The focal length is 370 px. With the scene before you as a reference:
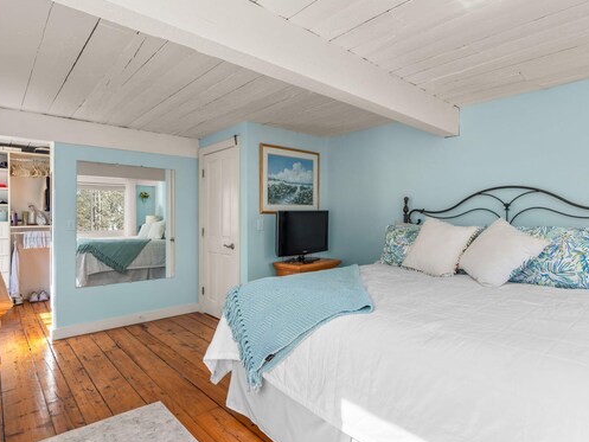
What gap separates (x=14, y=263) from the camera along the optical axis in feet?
17.1

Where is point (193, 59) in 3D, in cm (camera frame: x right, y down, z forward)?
(-62, -100, 235)

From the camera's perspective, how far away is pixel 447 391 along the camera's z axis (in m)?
1.14

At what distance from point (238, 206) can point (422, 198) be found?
1.86 m

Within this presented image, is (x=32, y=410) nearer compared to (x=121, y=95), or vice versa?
(x=32, y=410)

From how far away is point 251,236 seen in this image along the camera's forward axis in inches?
152

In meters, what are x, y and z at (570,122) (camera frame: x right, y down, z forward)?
(2.01, -0.71, 2.60)

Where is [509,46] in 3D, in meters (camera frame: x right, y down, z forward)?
(1.24, -1.00, 2.10)

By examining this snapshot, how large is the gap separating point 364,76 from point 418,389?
182 cm

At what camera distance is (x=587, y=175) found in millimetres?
2524

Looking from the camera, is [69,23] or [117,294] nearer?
[69,23]

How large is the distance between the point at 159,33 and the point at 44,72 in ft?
5.29

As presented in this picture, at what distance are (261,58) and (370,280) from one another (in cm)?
149

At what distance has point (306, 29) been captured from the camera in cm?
193

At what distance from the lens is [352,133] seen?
13.9ft

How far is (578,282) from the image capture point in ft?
6.76

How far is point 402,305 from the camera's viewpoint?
1.77 metres

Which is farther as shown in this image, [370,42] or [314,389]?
[370,42]

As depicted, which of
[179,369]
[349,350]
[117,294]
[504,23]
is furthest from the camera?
[117,294]

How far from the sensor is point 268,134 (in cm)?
399

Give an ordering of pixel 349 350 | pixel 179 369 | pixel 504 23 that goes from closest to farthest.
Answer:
pixel 349 350, pixel 504 23, pixel 179 369

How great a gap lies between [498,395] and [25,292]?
6332 mm

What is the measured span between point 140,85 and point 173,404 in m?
2.27
